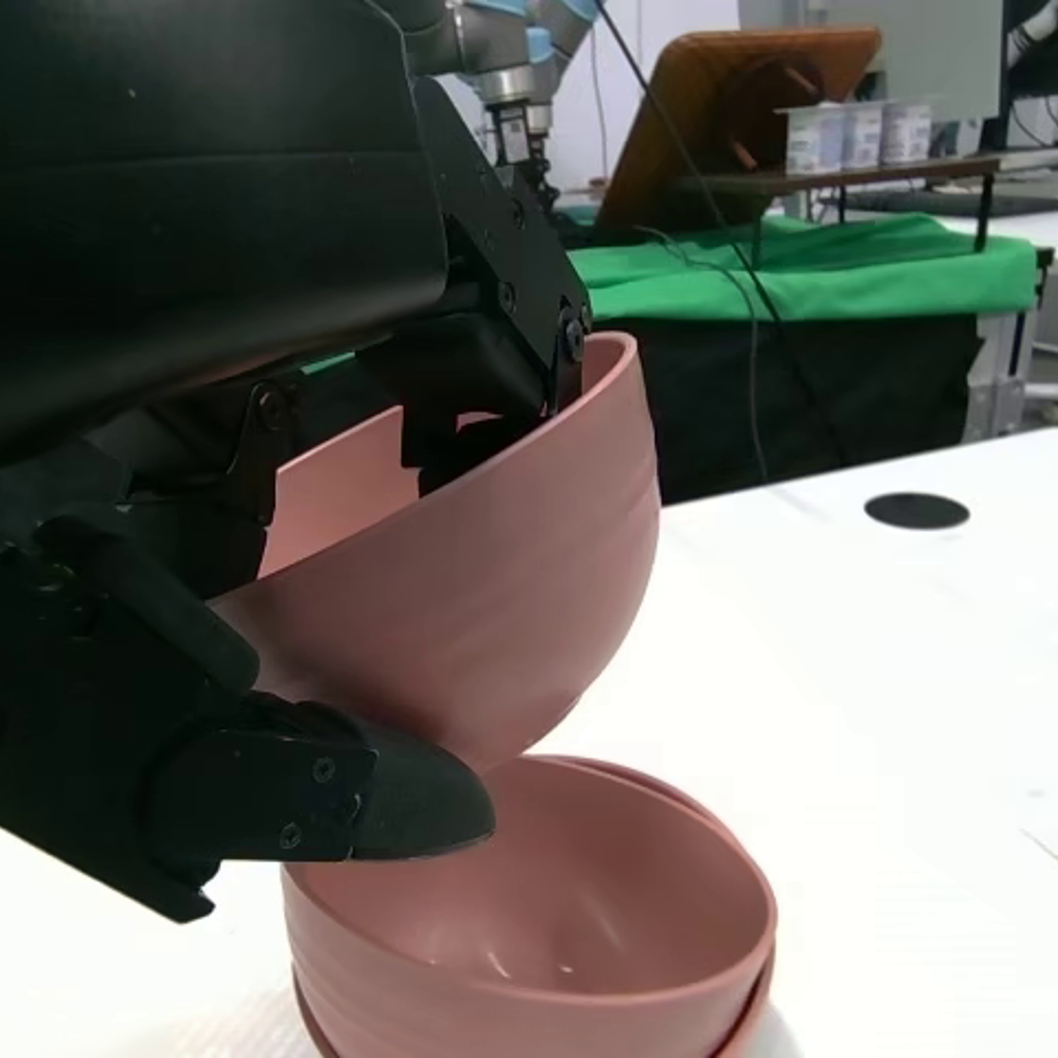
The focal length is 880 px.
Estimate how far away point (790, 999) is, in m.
0.251
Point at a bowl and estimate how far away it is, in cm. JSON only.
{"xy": [607, 926], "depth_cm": 25.9}
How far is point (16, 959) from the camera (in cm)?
29.3
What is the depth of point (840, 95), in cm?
98.0
